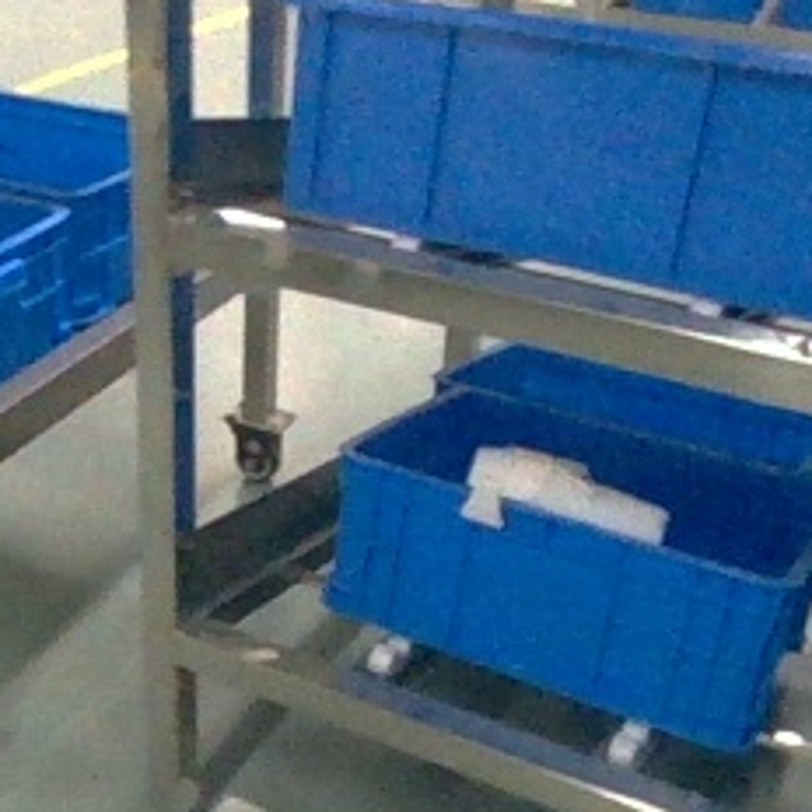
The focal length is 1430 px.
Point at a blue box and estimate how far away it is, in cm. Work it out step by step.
Position in the image: (666, 635)
Opposite edges: (345, 502), (802, 625)
Apparent size = sqrt((802 - 345)^2 + (625 - 502)^2) = 473 px
Physical size ≈ 41.3 cm
Depth = focal length * physical size / apparent size = 1430 * 41.3 / 473 = 124.9 cm
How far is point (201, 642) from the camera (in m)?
1.343
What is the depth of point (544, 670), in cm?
128.0
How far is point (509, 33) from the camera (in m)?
1.004
